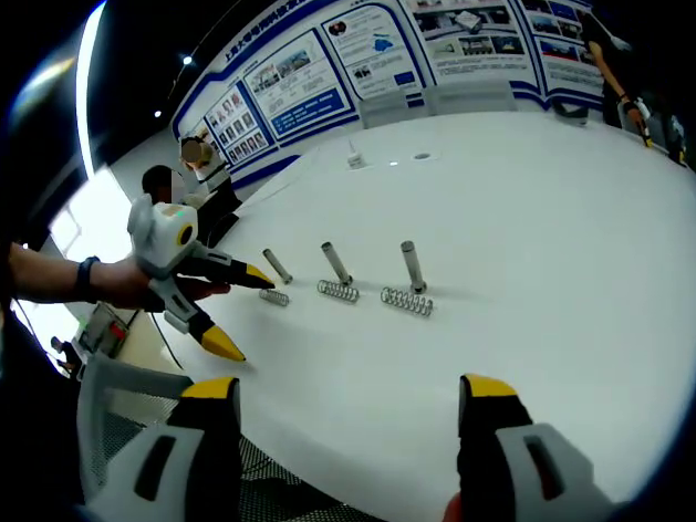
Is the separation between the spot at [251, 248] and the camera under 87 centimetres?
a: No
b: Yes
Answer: b: Yes
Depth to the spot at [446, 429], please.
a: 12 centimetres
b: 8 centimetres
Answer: a: 12 centimetres
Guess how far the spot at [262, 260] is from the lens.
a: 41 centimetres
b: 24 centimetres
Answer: a: 41 centimetres
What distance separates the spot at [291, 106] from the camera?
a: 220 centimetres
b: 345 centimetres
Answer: a: 220 centimetres
